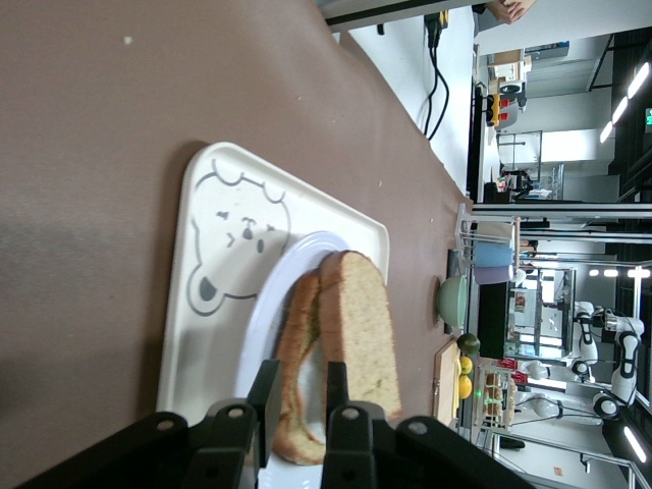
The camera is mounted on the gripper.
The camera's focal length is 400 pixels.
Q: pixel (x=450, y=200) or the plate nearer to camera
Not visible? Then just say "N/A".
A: the plate
